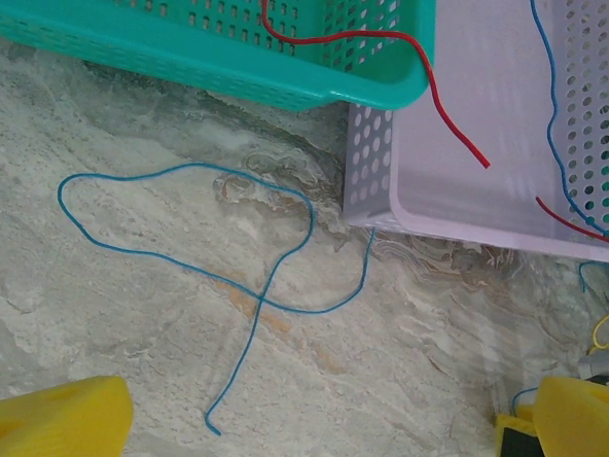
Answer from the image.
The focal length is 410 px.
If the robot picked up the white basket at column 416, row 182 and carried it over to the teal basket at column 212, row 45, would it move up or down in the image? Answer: up
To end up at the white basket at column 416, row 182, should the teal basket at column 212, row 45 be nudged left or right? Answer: right
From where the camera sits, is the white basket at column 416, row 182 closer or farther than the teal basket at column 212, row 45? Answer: farther
